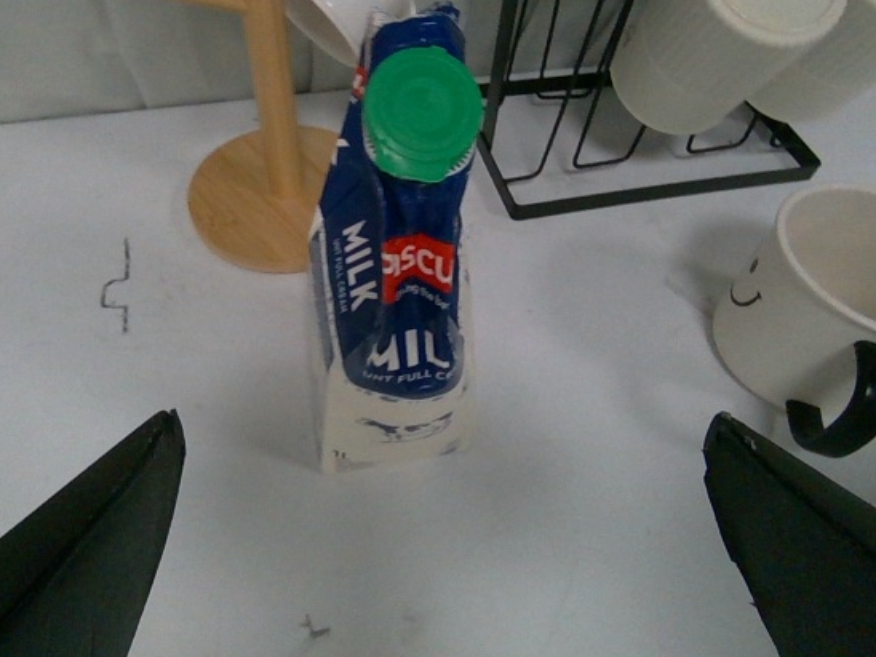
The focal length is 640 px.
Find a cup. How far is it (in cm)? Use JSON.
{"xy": [798, 325], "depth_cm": 28.9}
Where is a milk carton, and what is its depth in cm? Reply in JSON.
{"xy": [394, 368], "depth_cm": 19.7}
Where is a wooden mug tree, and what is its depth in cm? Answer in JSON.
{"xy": [254, 192], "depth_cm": 40.6}
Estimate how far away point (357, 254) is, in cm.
23.5
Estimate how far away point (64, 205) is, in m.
0.416
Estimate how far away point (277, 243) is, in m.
0.381
